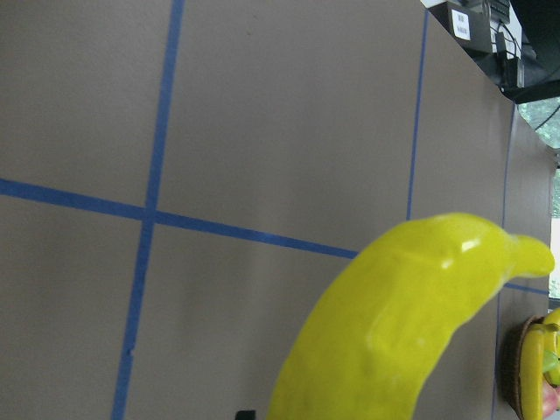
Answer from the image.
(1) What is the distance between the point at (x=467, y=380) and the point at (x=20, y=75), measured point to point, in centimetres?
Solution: 80.0 centimetres.
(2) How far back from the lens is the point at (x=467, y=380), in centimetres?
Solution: 73.7 centimetres.
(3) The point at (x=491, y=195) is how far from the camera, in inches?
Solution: 32.3 inches.
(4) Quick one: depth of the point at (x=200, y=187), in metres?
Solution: 0.351 metres.
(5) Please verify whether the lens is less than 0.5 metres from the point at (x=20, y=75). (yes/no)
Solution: Yes.
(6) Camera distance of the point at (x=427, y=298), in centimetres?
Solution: 13.8 centimetres.
